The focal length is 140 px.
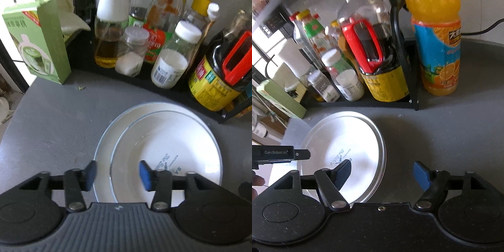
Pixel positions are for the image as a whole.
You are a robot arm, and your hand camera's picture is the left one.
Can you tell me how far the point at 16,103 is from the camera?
998mm

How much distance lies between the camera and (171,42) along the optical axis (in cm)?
19.1

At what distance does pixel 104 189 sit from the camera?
0.17 m

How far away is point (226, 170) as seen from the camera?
24.6 cm

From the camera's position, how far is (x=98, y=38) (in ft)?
0.69

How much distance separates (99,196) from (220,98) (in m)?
0.25

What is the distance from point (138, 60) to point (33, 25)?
0.18m

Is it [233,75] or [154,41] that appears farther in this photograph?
[154,41]

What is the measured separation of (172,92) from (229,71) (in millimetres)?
122

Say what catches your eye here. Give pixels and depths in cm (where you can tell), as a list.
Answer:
- glass oil cruet [108, 38]
- small glass shaker [131, 54]
- green cardboard carton [42, 40]: 15.1 cm
- round white glazed plate [168, 147]: 22.2 cm

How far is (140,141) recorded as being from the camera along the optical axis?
212 millimetres

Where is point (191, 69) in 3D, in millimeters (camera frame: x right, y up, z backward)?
(141, 121, -270)

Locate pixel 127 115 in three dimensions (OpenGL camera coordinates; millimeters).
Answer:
(2, 15, -202)

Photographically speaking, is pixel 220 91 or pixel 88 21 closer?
pixel 220 91

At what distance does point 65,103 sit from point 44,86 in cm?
6.7

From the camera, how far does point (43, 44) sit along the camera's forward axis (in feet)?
0.52

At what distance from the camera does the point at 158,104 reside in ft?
0.70

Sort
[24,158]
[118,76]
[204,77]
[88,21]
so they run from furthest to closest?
[88,21], [118,76], [204,77], [24,158]
